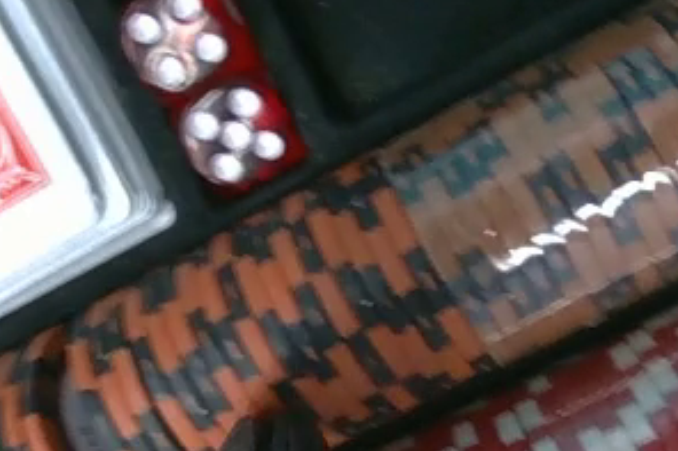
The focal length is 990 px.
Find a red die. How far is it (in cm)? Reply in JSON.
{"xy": [241, 131], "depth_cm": 16.0}
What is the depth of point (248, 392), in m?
0.15
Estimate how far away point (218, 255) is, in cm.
15.4
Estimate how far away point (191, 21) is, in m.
0.16
